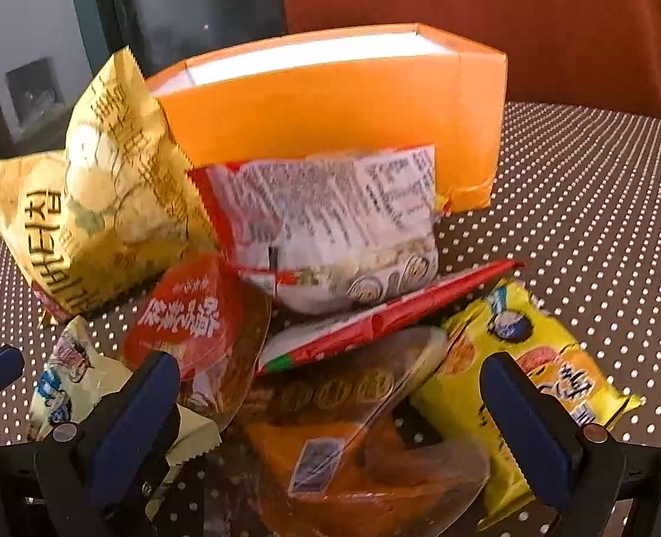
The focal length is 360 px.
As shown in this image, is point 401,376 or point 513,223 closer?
point 401,376

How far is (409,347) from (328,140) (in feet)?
0.460

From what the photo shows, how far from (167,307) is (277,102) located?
0.441 ft

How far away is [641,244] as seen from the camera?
0.673 ft

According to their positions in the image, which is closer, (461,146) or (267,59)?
(461,146)

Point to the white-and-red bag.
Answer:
[331,225]

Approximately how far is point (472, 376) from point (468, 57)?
0.176m

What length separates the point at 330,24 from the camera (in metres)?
0.402

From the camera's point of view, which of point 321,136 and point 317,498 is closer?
point 317,498

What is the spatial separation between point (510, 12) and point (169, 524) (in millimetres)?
602

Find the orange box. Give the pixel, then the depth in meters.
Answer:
(331, 113), 0.204 meters

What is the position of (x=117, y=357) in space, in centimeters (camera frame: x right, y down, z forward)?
(-12.9, 5.5, 18.9)

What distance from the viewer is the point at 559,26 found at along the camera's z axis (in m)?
0.351

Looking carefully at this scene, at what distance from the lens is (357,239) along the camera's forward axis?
0.154m

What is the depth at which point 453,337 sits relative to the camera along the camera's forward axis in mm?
145

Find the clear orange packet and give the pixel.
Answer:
(349, 490)

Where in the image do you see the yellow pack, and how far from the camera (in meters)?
(464,386), 0.131 meters

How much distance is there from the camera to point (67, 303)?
187 millimetres

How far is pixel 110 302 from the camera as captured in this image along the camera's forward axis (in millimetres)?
230

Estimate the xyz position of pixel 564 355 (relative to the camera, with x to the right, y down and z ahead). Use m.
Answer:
(0.101, 0.039, 0.132)

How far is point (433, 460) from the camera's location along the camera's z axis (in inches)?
4.54

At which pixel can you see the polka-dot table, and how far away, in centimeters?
(626, 213), 23.5 centimeters
